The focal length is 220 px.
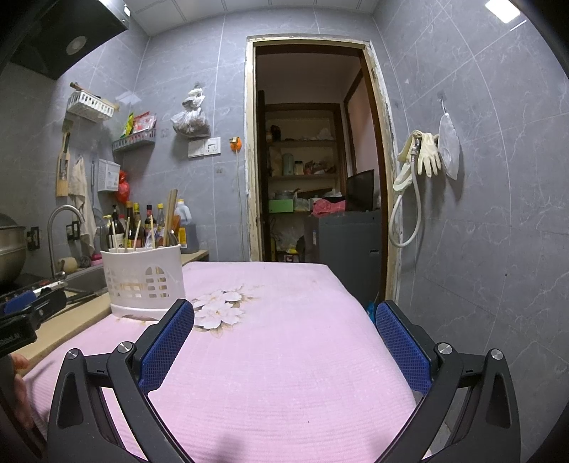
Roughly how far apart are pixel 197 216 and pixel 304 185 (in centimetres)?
147.5

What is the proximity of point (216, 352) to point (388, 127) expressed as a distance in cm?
119.3

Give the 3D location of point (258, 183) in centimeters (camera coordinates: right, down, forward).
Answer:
(-11.9, -27.5, 108.0)

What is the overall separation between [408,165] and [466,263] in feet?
1.643

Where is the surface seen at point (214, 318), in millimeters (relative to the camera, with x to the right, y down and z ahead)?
(-114, 137, 342)

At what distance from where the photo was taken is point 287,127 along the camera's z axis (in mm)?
2206

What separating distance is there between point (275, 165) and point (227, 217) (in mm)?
1417

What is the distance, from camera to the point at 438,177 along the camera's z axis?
2.453 feet

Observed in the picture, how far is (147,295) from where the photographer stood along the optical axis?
319mm

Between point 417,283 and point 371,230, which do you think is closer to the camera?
point 417,283

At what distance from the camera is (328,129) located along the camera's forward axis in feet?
7.157

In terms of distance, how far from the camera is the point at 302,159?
2260mm

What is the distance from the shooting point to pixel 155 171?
978 mm

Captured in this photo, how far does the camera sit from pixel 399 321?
0.280 ft

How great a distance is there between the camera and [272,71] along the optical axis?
5.606 feet

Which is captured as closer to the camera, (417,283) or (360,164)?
(417,283)

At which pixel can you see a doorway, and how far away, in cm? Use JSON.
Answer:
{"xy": [312, 185], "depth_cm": 225.3}

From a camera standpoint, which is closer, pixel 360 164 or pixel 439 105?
pixel 439 105
